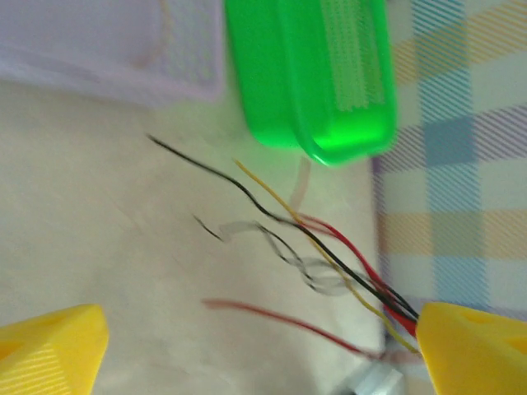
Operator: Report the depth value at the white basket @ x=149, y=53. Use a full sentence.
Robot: The white basket has a depth from the camera of 28.9 cm.
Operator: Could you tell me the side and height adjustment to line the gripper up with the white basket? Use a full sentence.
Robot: You point straight at the white basket after moving 9.9 cm to the left and 6.3 cm up.
